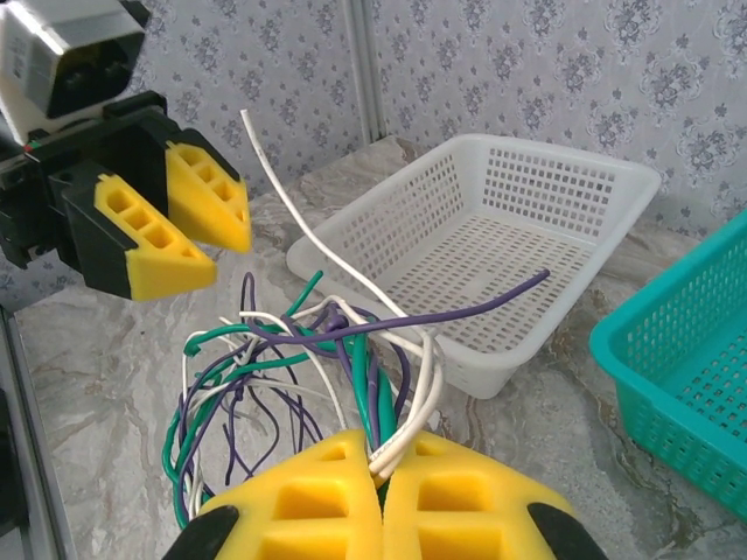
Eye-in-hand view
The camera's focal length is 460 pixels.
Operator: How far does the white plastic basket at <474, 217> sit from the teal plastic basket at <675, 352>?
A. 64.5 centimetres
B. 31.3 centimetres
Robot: B
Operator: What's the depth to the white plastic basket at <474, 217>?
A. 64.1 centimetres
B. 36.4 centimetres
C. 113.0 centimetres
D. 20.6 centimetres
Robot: A
